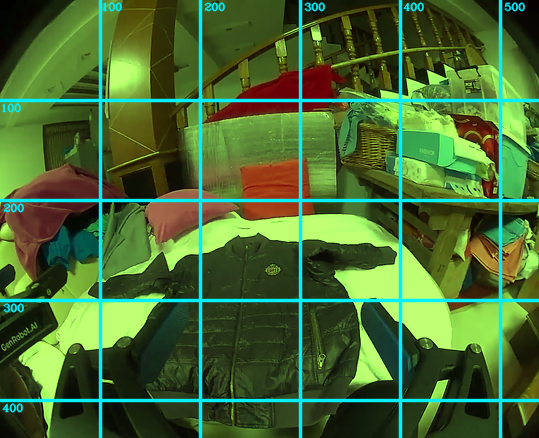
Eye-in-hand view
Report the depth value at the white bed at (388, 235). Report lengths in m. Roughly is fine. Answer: 0.78
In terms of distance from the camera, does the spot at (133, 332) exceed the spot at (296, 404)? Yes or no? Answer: Yes
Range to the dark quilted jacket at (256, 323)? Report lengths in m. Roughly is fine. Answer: 0.43
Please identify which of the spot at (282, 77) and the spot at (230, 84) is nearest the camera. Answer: spot at (282, 77)
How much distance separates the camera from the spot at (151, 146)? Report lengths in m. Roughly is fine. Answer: 0.99
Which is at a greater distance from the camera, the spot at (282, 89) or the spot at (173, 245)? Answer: spot at (282, 89)
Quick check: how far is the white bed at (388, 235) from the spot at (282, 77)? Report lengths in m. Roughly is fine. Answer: 1.11
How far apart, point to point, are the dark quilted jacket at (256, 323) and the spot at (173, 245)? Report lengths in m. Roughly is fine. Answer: 0.63
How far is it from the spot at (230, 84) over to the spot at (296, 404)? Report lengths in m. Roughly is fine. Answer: 3.89
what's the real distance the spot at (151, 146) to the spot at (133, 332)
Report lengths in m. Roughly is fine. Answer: 1.03
